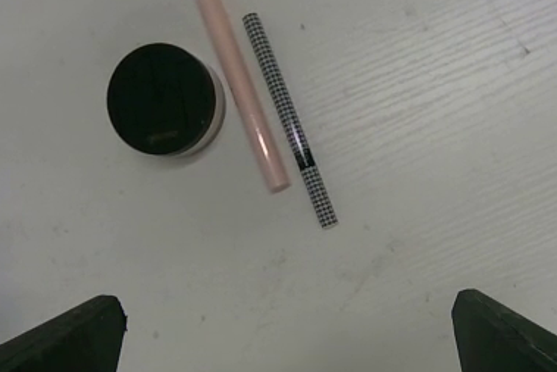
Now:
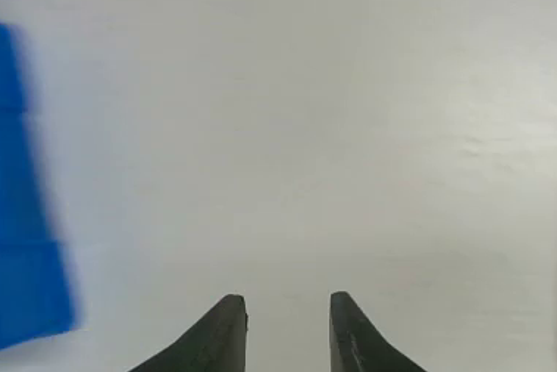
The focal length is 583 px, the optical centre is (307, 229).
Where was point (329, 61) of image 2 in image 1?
out of view
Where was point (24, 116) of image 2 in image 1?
out of view
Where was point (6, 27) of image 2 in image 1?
out of view
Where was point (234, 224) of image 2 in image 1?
out of view
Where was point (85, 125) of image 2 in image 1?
out of view
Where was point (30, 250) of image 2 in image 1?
out of view
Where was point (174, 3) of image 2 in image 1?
out of view
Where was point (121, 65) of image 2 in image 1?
out of view
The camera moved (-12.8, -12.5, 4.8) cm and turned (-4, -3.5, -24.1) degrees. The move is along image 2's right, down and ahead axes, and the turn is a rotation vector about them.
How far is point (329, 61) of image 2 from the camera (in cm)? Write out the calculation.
Same point in image 1: out of view, so can't triangulate
Depth by eye ~ 31.8 cm
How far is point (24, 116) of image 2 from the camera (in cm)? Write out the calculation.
Same point in image 1: out of view, so can't triangulate
Depth by eye ~ 35.3 cm
